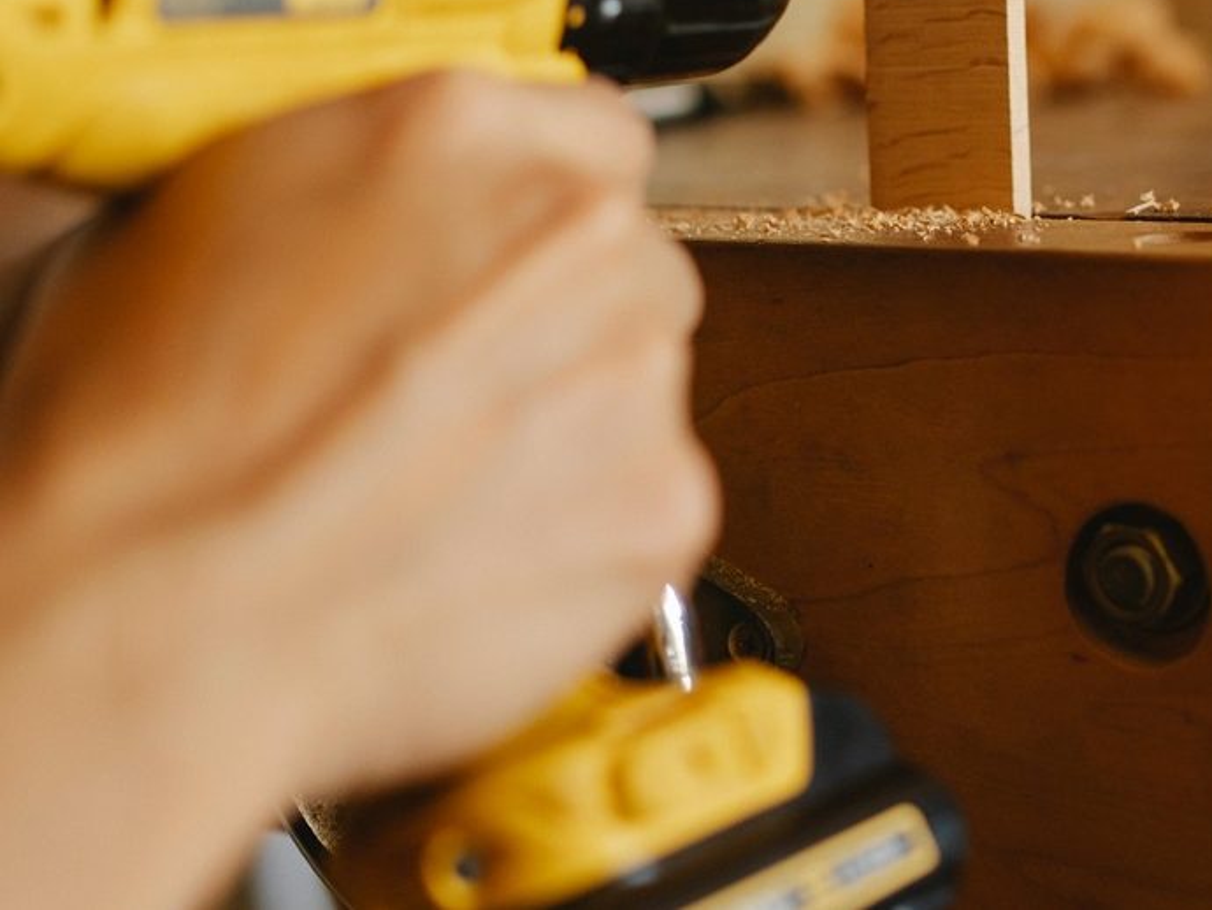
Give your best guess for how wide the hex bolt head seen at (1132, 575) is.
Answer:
2.0 cm
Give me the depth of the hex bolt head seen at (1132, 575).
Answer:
49.2 cm
